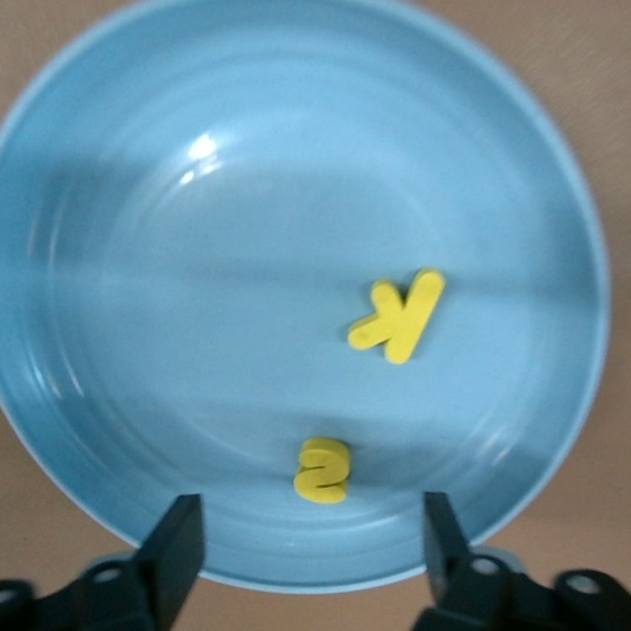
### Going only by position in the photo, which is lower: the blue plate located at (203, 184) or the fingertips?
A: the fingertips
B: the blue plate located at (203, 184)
A: the fingertips

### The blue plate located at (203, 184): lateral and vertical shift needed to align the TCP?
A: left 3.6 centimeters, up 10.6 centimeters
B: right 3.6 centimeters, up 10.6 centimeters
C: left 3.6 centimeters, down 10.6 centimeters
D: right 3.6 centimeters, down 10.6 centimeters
A: left 3.6 centimeters, up 10.6 centimeters

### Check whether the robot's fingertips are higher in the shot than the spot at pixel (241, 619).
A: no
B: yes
B: yes

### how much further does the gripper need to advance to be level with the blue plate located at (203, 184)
0.9 centimeters

